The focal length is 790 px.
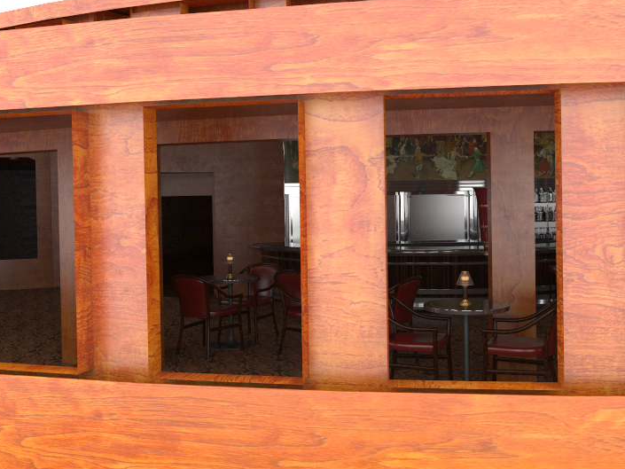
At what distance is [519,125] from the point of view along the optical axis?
6320 mm

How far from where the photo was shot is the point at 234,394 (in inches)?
158

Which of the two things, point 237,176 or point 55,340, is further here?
point 237,176

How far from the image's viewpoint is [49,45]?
164 inches

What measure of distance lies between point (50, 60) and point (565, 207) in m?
2.79

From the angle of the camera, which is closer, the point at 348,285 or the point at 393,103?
the point at 348,285

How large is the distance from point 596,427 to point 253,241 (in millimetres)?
11973

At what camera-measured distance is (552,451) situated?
376 cm

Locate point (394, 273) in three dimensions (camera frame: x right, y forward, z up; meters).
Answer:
(1.36, 13.22, -0.65)

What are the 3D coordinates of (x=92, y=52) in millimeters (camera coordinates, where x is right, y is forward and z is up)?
(-1159, 4096, 958)

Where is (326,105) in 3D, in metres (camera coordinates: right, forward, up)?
(0.07, 4.05, 0.67)

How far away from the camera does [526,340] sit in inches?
236

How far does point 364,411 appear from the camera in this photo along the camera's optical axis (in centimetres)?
388

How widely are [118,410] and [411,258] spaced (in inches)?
368

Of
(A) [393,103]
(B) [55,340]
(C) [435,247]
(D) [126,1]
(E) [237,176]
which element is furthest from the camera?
(E) [237,176]

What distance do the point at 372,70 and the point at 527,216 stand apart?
3016 millimetres

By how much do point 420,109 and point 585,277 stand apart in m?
2.80

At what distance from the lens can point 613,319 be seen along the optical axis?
12.9ft

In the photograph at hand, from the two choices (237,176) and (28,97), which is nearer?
(28,97)

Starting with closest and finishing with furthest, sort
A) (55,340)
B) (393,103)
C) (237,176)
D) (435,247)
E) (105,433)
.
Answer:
(105,433)
(393,103)
(55,340)
(435,247)
(237,176)

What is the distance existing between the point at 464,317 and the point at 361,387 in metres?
2.10

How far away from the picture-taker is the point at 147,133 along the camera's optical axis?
163 inches

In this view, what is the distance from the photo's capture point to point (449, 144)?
52.0 ft
